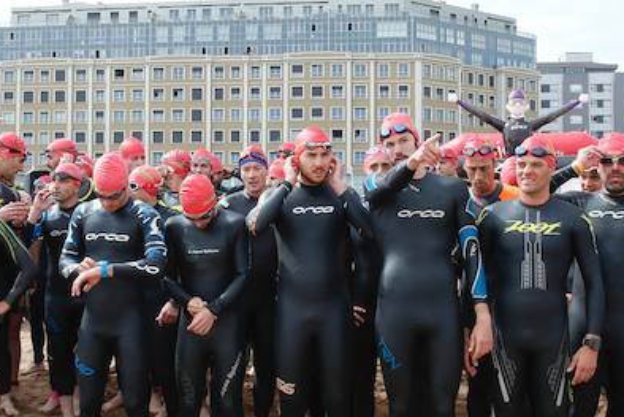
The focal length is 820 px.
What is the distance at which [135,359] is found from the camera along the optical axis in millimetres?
5011

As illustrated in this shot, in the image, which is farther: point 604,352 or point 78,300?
point 78,300

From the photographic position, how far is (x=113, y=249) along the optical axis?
202 inches

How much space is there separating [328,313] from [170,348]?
5.93 feet

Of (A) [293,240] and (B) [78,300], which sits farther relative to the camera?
(B) [78,300]

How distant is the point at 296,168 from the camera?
521 cm

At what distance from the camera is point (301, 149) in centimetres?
493

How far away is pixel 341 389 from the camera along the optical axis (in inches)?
192

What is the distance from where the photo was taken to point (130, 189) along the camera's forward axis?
5722 mm

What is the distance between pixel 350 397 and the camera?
5.00 metres

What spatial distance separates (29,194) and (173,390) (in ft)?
9.32

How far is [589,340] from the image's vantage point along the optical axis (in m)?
4.75

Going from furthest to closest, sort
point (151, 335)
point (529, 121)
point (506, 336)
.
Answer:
1. point (529, 121)
2. point (151, 335)
3. point (506, 336)

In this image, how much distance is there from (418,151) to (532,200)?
73 centimetres

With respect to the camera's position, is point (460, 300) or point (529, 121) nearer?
point (460, 300)

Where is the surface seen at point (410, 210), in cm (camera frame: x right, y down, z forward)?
(56, 1, 478)

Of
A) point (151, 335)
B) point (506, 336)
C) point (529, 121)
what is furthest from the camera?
point (529, 121)

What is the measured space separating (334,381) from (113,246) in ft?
5.30

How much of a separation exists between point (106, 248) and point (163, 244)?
375mm

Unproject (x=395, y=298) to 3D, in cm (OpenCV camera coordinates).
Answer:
(46, 51, 470)

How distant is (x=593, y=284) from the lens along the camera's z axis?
472cm

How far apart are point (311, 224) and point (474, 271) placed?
97 centimetres

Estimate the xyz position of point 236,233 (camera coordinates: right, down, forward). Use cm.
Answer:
(-48, 16, 515)
